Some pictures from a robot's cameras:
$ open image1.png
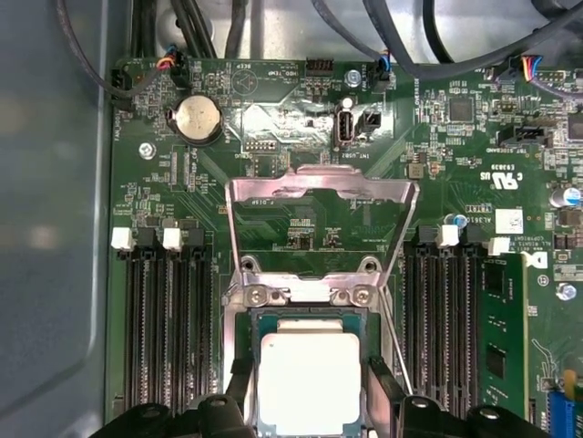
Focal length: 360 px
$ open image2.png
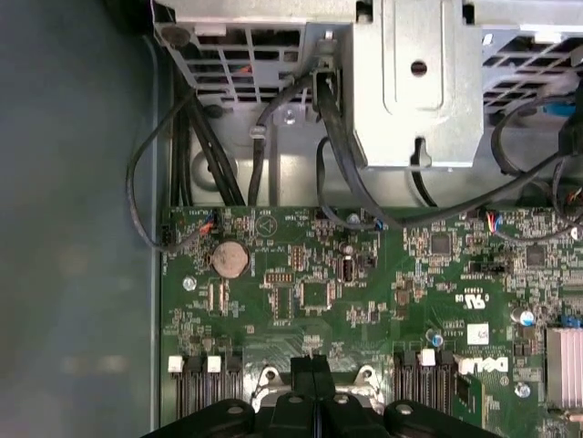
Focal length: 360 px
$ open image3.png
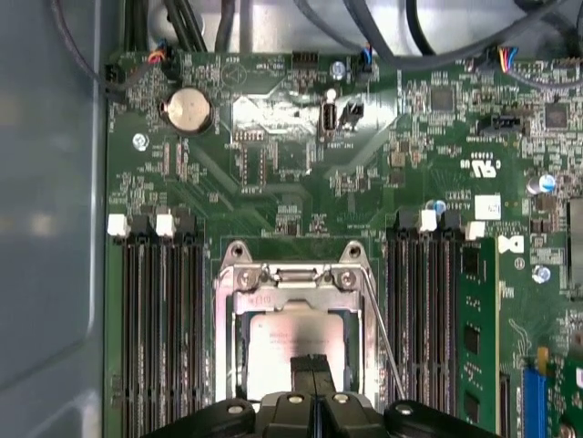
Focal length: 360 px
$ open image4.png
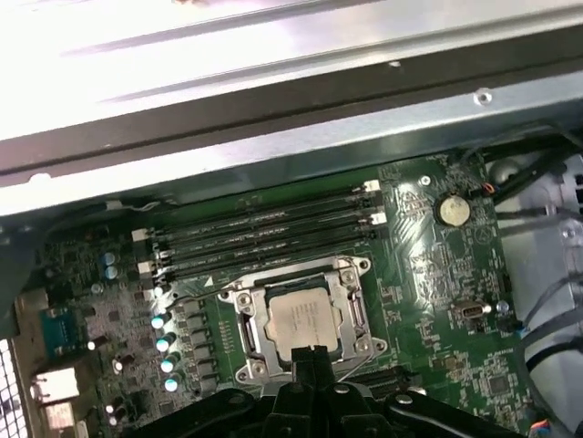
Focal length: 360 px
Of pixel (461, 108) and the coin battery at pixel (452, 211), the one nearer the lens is pixel (461, 108).
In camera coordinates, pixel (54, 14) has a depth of twenty-six centimetres.
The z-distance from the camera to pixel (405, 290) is twenty-four centimetres.
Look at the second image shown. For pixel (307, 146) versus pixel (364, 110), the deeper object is pixel (307, 146).
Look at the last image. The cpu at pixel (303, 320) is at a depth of twenty-three centimetres.
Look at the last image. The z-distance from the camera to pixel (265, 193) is twenty-four centimetres.
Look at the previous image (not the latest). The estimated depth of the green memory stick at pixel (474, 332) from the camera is fifteen centimetres.
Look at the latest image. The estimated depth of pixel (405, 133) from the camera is nine centimetres.
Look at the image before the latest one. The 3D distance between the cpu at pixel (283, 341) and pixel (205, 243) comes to six centimetres.
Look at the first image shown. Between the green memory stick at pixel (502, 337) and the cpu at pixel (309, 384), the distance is eight centimetres.
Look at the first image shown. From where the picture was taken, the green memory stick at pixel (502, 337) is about fourteen centimetres away.
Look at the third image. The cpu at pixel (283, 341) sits sixteen centimetres from the camera.
